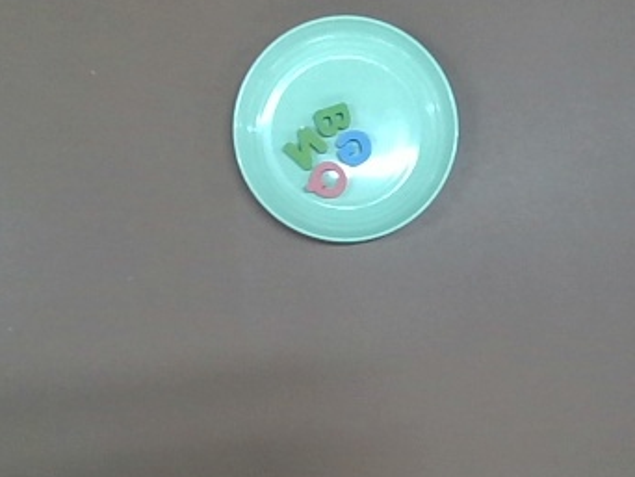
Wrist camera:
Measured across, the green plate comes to 20 cm.
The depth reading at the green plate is 65 cm.
